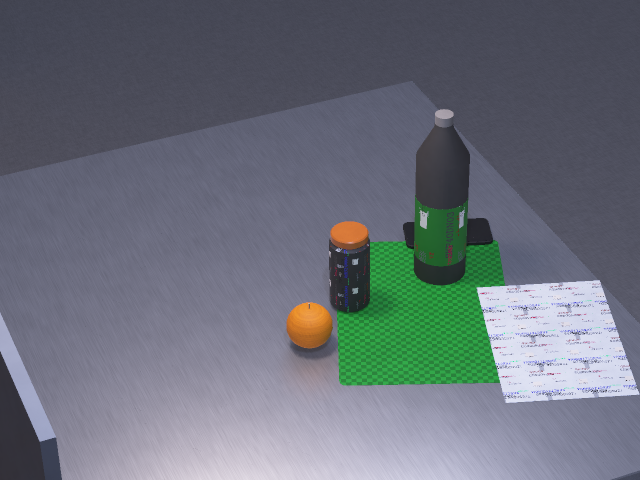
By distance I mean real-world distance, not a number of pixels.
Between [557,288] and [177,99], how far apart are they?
2.57 m

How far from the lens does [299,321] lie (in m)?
2.75

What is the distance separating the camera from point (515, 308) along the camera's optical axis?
9.403 feet

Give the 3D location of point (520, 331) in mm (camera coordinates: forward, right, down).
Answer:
(2816, 326, 149)

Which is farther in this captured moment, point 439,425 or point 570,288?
point 570,288

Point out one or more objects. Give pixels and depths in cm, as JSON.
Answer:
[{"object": "jar", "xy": [349, 266], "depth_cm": 280.2}, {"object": "bottle", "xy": [441, 204], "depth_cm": 282.5}]

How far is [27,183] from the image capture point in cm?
319.5

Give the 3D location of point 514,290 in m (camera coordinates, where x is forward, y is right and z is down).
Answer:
(2.906, 0.327, 0.085)

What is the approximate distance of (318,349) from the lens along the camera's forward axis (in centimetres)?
278.7

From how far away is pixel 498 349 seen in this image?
9.119 ft

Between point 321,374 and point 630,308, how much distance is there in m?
1.85

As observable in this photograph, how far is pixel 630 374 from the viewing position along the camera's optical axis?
272.4cm

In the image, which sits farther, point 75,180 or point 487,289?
point 75,180

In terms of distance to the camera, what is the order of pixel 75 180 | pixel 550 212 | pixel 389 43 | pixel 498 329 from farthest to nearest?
pixel 389 43 > pixel 550 212 > pixel 75 180 > pixel 498 329

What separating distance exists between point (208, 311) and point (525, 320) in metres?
0.52

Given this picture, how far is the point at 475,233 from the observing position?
3.03m

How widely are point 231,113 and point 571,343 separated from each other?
2.57 meters

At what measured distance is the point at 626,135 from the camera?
507.8cm
